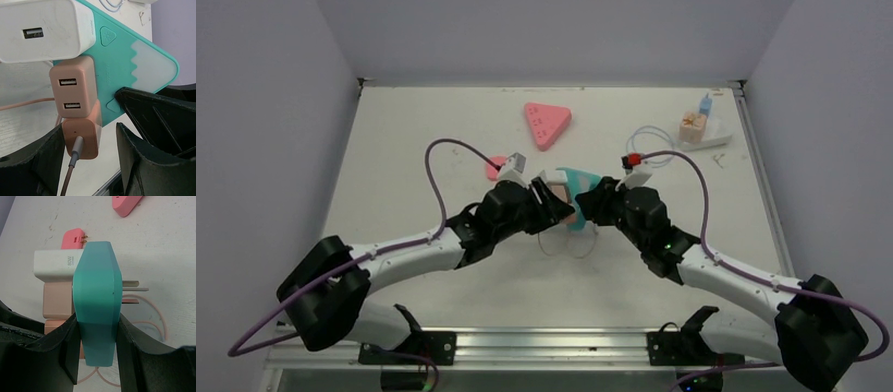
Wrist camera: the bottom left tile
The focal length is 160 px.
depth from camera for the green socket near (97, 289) approx. 101 millimeters
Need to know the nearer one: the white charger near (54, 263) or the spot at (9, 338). the spot at (9, 338)
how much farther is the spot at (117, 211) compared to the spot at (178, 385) approx. 287 millimeters
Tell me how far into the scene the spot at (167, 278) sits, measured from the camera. approx. 260 millimeters
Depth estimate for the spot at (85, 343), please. approx. 137 millimeters
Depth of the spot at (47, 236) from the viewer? approx. 468 millimeters
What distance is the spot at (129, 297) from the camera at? approx. 286 millimeters
